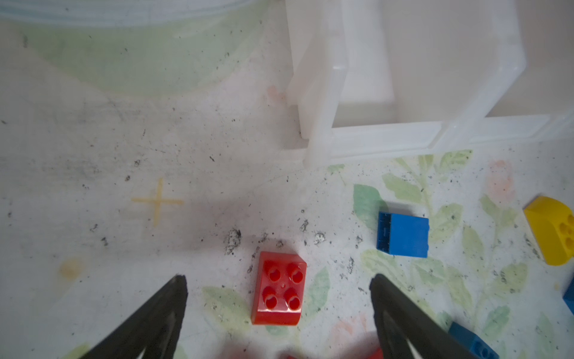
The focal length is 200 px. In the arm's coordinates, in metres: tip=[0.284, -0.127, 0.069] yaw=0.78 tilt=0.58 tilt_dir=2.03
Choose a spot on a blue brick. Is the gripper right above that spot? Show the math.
Blue brick: at (403, 231)
Going straight down, the gripper lands at: (268, 259)
Error right in the image ≈ 0.112 m
Error up in the image ≈ 0.011 m
Image right, in the arm's axes = (cos(yaw), sin(yaw)) = (cos(0.78), sin(0.78)) = (0.711, 0.703)
Image up, in the arm's axes = (-sin(yaw), cos(yaw)) = (-0.703, 0.711)
Move = error right × image right + error up × image up = 0.112 × (0.711, 0.703) + 0.011 × (-0.703, 0.711) = (0.072, 0.087) m
Goal = tip + move = (0.284, -0.127) + (0.072, 0.087) = (0.356, -0.040) m
Distance to move = √(0.072² + 0.087²) = 0.113 m
Lined up (within 0.02 m)? 0.113 ≥ 0.02, so no
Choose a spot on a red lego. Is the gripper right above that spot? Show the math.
Red lego: at (278, 301)
Going straight down, the gripper lands at: (268, 259)
Error right in the image ≈ 0.006 m
Error up in the image ≈ -0.025 m
Image right, in the arm's axes = (cos(yaw), sin(yaw)) = (cos(0.78), sin(0.78)) = (0.711, 0.703)
Image up, in the arm's axes = (-sin(yaw), cos(yaw)) = (-0.703, 0.711)
Move = error right × image right + error up × image up = 0.006 × (0.711, 0.703) + (-0.025) × (-0.703, 0.711) = (0.022, -0.014) m
Goal = tip + move = (0.284, -0.127) + (0.022, -0.014) = (0.306, -0.141) m
Distance to move = √(0.022² + (-0.014)²) = 0.026 m
Lined up (within 0.02 m)? 0.026 ≥ 0.02, so no
